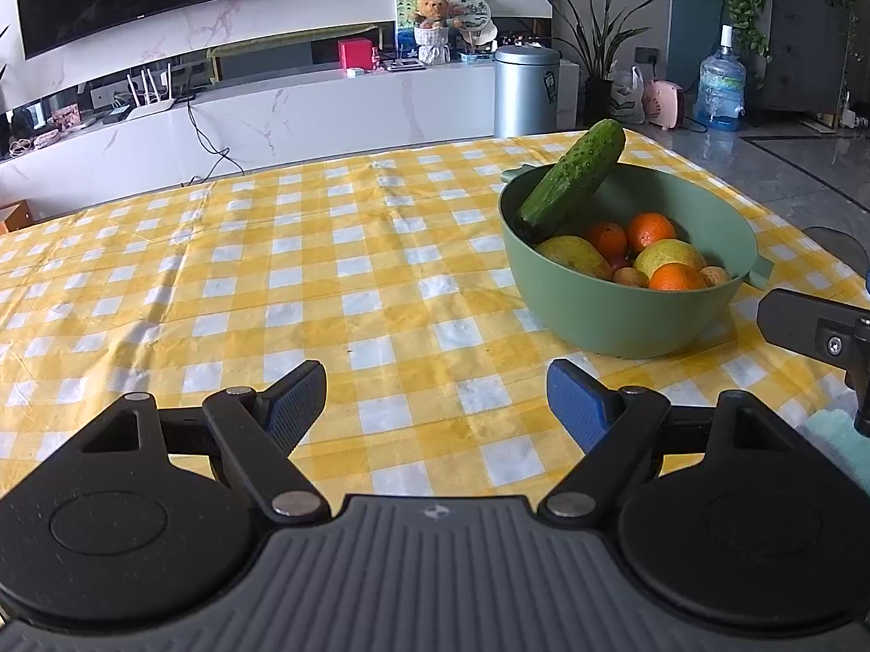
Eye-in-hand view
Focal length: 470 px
Estimate how far from the lens the low white cabinet is. (Unit: cm) Tell me briefly. It's 170 centimetres away.
What does the cucumber measure across (cm)? Tell me briefly. Around 4 centimetres across.
From this vantage point, how far off is the green bowl (cm)? Tell me briefly. I'd estimate 26 centimetres.
Distance of the yellow checked tablecloth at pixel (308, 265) from the lens (cm)? Tell me briefly. Somewhere near 42 centimetres.
